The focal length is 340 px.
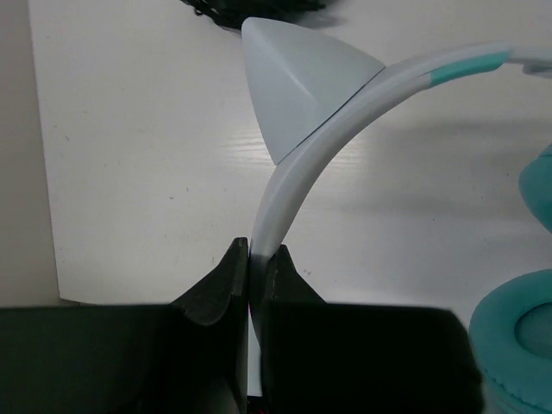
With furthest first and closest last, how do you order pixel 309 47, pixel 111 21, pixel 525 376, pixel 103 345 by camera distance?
1. pixel 111 21
2. pixel 525 376
3. pixel 309 47
4. pixel 103 345

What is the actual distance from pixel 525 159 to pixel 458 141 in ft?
0.188

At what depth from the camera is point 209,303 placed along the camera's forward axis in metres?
0.080

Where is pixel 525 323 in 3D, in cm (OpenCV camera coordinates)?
(12.2, 5.5, 16.4)

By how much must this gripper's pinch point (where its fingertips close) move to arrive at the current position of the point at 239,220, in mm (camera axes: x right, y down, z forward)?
(-36, -5, 245)

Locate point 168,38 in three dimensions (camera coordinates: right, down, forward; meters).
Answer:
(-0.125, -0.199, 0.390)

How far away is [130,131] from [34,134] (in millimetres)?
161

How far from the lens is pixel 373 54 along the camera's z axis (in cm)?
32.4

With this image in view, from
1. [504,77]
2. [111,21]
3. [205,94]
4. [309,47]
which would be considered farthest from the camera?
[111,21]

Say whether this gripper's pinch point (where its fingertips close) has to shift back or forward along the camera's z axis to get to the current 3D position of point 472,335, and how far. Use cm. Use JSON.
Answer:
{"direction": "forward", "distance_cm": 2.2}

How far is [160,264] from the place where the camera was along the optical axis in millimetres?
440

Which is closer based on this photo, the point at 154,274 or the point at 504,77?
the point at 504,77

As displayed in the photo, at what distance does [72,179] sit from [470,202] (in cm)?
49.0

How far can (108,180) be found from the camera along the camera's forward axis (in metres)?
0.448

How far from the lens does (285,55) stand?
0.111 metres

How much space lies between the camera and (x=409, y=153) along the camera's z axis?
12.83 inches

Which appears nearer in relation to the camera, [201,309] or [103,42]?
[201,309]

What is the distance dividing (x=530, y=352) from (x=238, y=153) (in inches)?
12.10

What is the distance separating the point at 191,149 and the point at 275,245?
0.308 meters

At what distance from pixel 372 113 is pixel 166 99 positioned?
35.2 centimetres

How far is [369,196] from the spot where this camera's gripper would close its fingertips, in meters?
0.221

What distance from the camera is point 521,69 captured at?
28.2cm

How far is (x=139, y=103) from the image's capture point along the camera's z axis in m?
0.415

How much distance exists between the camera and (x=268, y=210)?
0.122 m

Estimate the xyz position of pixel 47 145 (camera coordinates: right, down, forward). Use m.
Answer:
(-0.324, -0.092, 0.474)

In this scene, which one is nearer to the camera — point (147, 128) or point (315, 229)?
point (315, 229)

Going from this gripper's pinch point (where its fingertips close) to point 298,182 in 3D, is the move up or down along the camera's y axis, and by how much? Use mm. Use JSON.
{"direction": "up", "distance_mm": 26}
